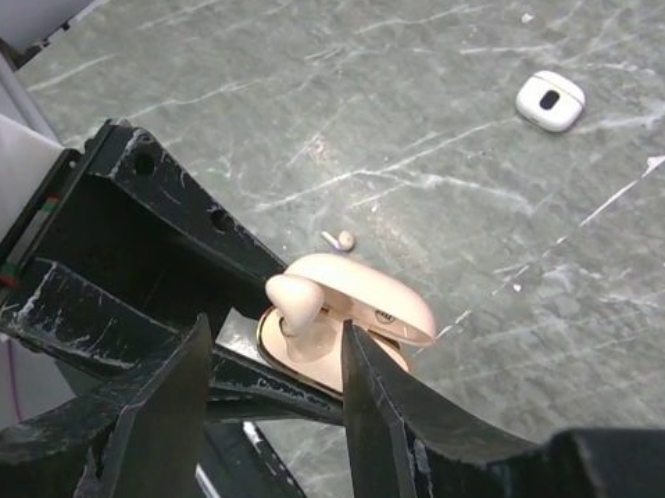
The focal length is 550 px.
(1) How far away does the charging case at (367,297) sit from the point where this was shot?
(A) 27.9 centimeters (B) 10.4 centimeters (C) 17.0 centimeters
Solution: C
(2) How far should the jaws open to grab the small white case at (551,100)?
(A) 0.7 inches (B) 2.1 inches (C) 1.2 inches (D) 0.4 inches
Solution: B
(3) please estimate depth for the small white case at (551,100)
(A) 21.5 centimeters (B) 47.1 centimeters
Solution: B
